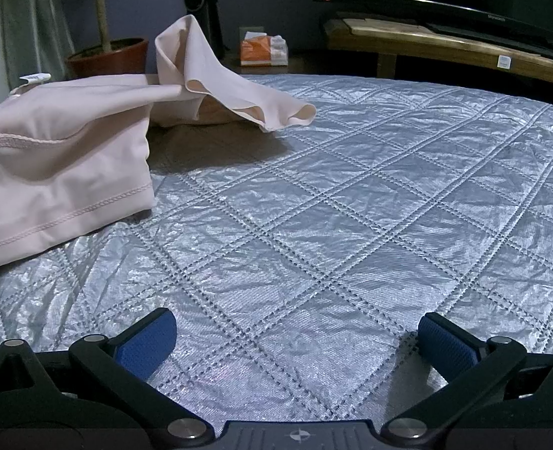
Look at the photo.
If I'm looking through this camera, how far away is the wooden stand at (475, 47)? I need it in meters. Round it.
About 0.76 meters.

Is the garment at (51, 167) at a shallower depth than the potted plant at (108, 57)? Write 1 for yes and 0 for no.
1

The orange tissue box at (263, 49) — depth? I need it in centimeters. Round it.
About 95 centimeters.

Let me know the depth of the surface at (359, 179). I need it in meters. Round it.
About 0.25 meters.

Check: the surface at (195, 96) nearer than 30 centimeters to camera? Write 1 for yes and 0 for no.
1

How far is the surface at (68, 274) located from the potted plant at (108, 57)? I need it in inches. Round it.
About 34 inches.

